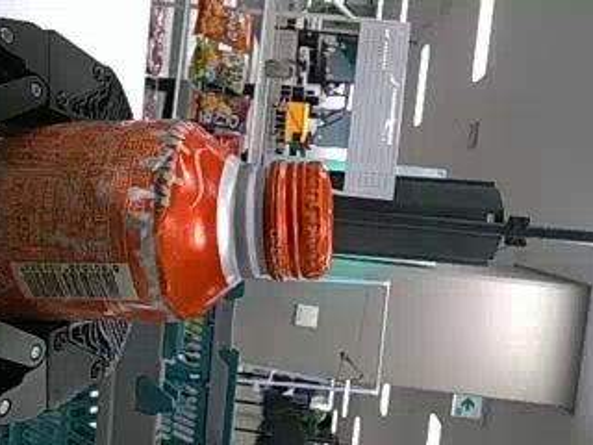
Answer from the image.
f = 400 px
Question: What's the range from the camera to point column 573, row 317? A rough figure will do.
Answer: Approximately 2.3 m.

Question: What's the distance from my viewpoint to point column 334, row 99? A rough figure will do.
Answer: Approximately 8.6 m.

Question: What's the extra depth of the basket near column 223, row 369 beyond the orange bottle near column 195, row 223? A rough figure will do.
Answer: Approximately 0.5 m.

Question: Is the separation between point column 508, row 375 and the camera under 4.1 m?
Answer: Yes.

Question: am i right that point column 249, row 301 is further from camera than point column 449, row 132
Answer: No.

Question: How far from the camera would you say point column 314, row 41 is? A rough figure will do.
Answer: Approximately 8.5 m.

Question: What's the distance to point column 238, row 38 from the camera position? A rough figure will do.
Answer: Approximately 1.6 m.

